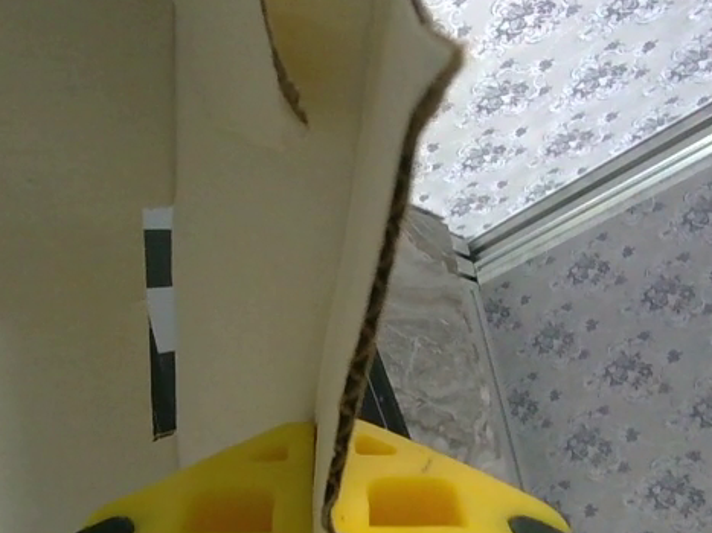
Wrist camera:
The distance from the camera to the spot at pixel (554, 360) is 0.686 metres.
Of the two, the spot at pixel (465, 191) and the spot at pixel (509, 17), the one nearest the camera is the spot at pixel (509, 17).
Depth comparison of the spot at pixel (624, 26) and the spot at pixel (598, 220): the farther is the spot at pixel (598, 220).
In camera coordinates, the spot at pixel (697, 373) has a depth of 0.578 metres.
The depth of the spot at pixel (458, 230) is 0.741 metres.
